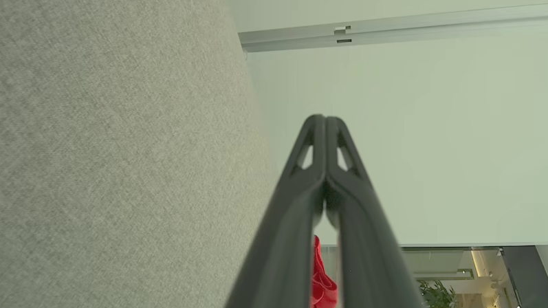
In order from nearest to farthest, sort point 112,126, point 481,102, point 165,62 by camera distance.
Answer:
point 112,126, point 165,62, point 481,102

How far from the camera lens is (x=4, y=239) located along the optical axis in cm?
15.1

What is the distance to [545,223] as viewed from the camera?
3.712 ft

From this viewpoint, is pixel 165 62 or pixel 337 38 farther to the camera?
pixel 337 38

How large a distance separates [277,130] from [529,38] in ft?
2.175

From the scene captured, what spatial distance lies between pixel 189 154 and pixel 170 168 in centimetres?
2.8

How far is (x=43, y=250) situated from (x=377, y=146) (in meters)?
0.892

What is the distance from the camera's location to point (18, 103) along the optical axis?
150 mm

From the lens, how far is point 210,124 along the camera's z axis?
310 millimetres

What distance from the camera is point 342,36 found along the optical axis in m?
0.709

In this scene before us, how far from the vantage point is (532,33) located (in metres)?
0.636

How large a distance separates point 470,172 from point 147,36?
1037 mm

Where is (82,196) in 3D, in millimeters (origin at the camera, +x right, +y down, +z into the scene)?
(-97, 21, 185)

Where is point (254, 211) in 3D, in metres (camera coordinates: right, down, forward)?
(-0.022, 0.068, 0.423)

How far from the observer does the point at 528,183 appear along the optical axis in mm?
990

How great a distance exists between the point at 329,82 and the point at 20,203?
734 mm

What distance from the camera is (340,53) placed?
75.3 centimetres

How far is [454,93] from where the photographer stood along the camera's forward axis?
784 millimetres

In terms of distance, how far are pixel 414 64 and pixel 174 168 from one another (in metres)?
0.667

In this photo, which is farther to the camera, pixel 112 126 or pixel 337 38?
pixel 337 38

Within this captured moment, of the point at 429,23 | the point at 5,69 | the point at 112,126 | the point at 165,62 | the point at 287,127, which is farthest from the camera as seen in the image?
the point at 287,127

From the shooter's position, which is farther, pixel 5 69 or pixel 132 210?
pixel 132 210

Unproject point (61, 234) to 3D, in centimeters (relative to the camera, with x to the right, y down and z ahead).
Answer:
(-10.1, 3.7, 17.6)
